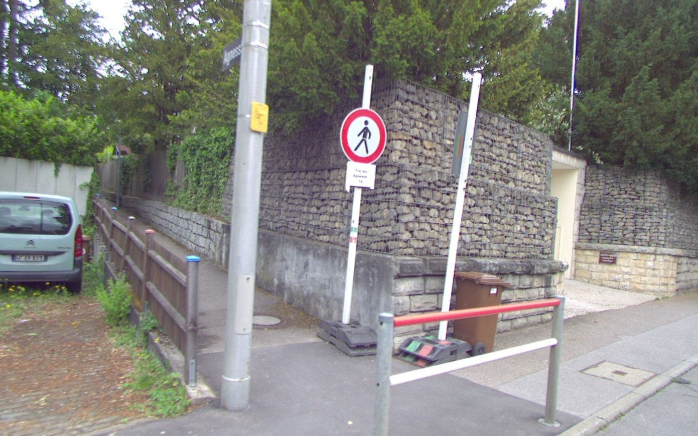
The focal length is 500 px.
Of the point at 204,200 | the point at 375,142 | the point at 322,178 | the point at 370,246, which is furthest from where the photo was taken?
the point at 204,200

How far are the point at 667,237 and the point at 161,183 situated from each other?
14.8m

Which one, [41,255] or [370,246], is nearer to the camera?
[370,246]

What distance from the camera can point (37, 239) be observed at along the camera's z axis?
26.9ft

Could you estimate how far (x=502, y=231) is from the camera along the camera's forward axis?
7.21 metres

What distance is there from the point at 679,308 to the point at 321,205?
7709mm

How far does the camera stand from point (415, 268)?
18.1 feet

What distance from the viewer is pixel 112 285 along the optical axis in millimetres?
6486

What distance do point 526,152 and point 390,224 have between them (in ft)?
11.2

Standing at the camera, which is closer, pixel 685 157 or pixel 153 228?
pixel 153 228

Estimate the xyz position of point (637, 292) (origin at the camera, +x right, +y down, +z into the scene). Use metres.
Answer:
(6.81, 1.71, 12.35)

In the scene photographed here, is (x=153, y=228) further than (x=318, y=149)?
No

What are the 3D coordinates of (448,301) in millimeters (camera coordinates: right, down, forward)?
(1077, 877, 5519)

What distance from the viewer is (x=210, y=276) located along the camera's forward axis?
8830 mm

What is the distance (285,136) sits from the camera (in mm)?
8183

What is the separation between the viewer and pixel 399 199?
5743 mm

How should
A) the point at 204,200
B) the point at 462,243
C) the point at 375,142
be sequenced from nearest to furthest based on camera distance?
the point at 375,142
the point at 462,243
the point at 204,200

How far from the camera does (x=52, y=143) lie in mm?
13527

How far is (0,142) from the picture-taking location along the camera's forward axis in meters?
12.6

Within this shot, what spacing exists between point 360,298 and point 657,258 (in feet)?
33.9

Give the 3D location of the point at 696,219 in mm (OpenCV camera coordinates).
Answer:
(9765, 56, 14858)

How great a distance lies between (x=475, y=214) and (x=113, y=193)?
22.7 m

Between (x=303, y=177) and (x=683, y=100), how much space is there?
32.3ft
